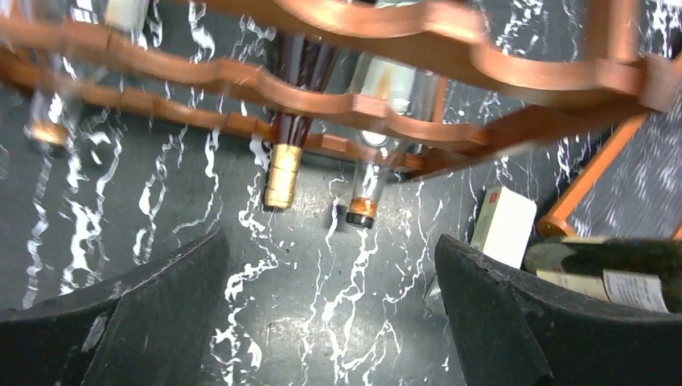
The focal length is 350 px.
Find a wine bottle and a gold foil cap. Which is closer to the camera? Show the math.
Wine bottle: at (623, 271), depth ≈ 30.4 cm
Gold foil cap: at (287, 153), depth ≈ 34.6 cm
Comparison: 30.4 < 34.6
Closer to the camera: wine bottle
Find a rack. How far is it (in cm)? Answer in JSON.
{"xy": [585, 94], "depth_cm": 17.7}
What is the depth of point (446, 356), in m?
0.416
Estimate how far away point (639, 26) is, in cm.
54.7
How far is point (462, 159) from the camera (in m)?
0.316
